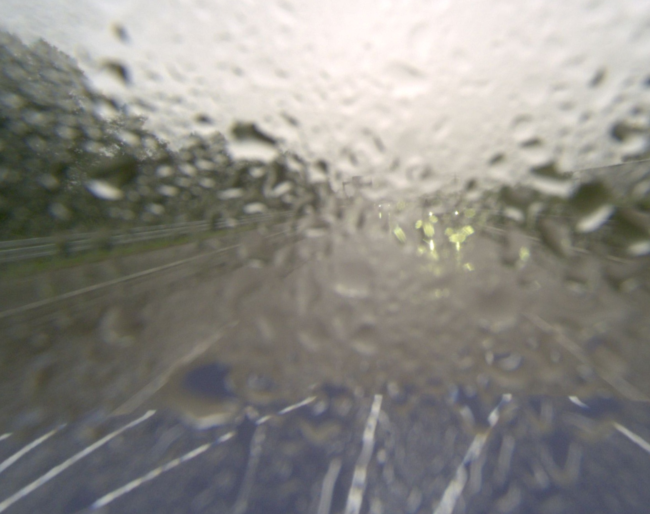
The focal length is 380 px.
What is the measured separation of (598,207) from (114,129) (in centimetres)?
4001

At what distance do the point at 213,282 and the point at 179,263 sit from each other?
3991 millimetres

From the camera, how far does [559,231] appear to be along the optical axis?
13.3 m

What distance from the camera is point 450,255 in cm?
1076

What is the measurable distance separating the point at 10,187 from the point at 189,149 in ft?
73.9

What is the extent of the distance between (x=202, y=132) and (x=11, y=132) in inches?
1074

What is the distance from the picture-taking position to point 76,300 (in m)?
8.27

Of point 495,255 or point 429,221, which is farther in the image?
point 429,221

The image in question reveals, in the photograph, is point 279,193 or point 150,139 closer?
point 150,139

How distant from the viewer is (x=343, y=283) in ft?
25.7

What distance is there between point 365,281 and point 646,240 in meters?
7.49

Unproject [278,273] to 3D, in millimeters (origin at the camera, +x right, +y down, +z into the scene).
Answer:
(-1045, 332, 9689)

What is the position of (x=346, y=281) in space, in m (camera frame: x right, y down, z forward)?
(0.51, 0.47, 7.99)

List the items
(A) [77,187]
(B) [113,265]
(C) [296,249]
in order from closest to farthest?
(B) [113,265], (C) [296,249], (A) [77,187]

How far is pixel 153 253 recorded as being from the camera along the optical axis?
51.7ft

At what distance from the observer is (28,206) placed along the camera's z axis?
26.3 meters

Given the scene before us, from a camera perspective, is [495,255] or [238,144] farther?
[238,144]

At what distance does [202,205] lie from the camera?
41899mm

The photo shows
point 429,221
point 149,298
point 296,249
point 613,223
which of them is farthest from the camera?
point 429,221

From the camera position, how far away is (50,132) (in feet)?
83.8

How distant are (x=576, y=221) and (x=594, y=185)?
88.0 ft

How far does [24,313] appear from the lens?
24.3ft

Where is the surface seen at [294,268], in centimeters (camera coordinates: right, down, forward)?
(-67, 23, 1019)
